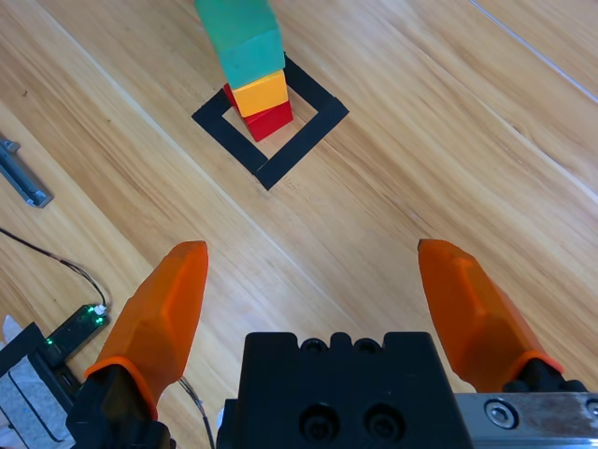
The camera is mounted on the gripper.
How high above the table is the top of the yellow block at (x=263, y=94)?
Its top is 8.1 cm up.
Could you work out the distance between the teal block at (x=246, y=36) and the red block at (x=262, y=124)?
It's about 9.6 cm.
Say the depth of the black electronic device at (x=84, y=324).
I'd estimate 30.7 cm.
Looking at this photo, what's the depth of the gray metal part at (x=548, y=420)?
Roughly 6.9 cm.
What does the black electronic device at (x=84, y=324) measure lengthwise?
6.1 cm, roughly.
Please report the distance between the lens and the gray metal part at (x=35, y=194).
About 32.4 cm from the camera.
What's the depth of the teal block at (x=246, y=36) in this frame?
21.1 cm.
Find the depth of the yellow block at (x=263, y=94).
About 26.5 cm.
